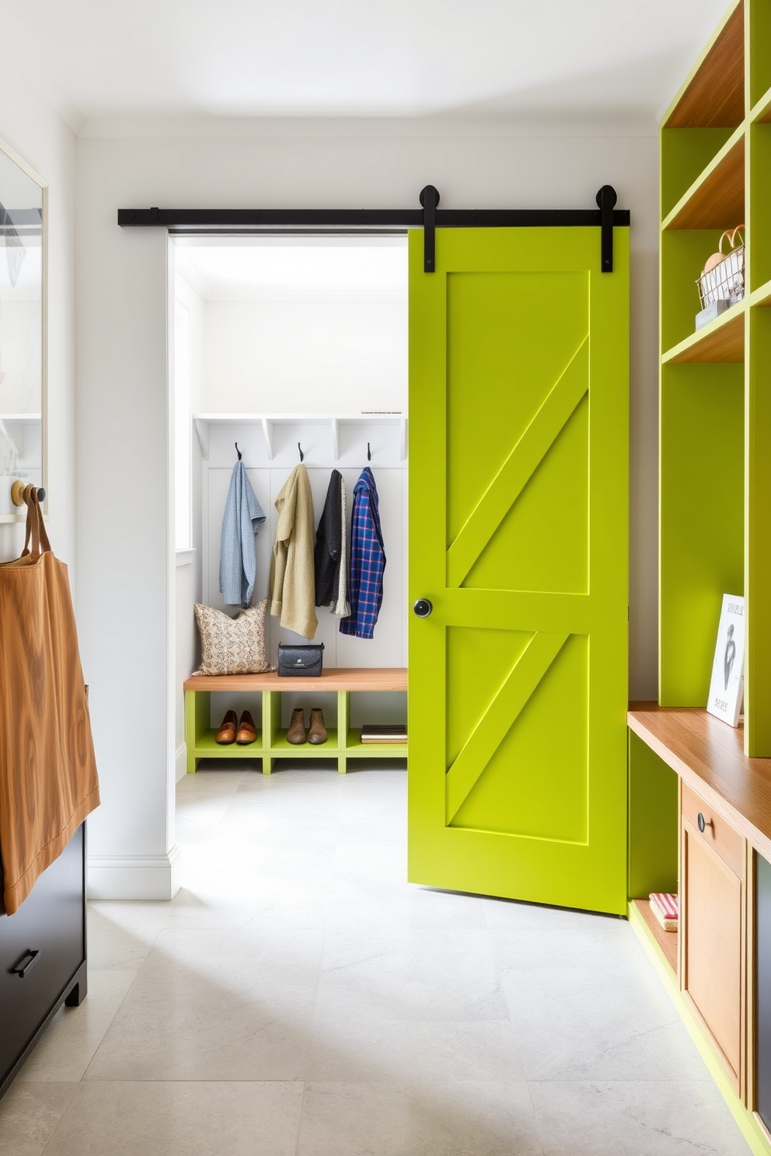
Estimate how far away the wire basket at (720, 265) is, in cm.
215.2
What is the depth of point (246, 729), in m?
4.438
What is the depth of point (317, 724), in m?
4.484
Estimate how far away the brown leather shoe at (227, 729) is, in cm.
447.3
